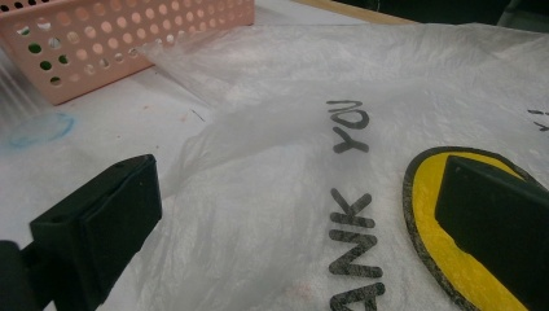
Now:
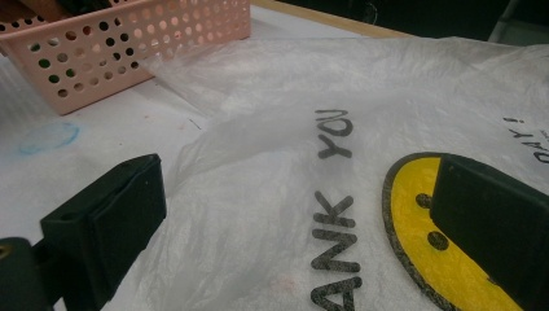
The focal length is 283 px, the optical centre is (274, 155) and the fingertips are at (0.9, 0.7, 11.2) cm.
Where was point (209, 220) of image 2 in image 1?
[217, 220]
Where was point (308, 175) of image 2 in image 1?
[324, 171]
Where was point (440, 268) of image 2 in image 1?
[470, 274]
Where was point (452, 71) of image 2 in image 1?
[471, 60]
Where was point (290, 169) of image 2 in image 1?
[304, 164]
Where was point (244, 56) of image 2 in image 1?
[249, 43]
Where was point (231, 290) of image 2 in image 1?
[242, 299]
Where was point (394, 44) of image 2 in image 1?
[409, 31]
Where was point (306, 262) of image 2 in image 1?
[323, 266]
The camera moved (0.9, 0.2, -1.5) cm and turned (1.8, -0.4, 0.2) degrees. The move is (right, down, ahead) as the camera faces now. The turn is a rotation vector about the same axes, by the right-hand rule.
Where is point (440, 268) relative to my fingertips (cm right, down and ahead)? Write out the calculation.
Match in image 1: (470, 274)
Lens distortion: small
Without the rotation = (470, 274) rotated by (-1.8, 0.4, -0.2) degrees = (476, 285)
Disparity in x = 476 - 440 = 36 px
Pixels from centre = 476 - 274 = 202 px
Depth = (focal length × move right - pixels from centre × move ahead) / disparity = (283 × 0.9 - 202 × (-1.5)) / 36 = (254.7 - (-303)) / 36 = 557.7 / 36 = 15.5 cm
Right of the camera ≈ 9.3 cm
Down from the camera ≈ 6.3 cm
From the fingertips = (right, down, depth) - fingertips = (9.3, 6.3, 15.5) - (0.9, 0.7, 11.2) = (8.4, 5.6, 4.3) cm
Would the fingertips close on that exact spot? no
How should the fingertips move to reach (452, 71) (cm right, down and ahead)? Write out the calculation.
Match in image 1: (471, 60)
Lens distortion: small
Without the rotation = (471, 60) rotated by (-1.8, 0.4, -0.2) degrees = (472, 69)
Disparity in x = 472 - 452 = 20 px
Pixels from centre = 472 - 274 = 198 px
Depth = (focal length × move right - pixels from centre × move ahead) / disparity = (283 × 0.9 - 198 × (-1.5)) / 20 = (254.7 - (-297)) / 20 = 551.7 / 20 = 27.6 cm
Right of the camera ≈ 17.6 cm
Down from the camera ≈ -8.2 cm
From the fingertips = (right, down, depth) - fingertips = (17.6, -8.2, 27.6) - (0.9, 0.7, 11.2) = (16.7, -8.9, 16.4) cm
Would the fingertips close on that exact spot? no
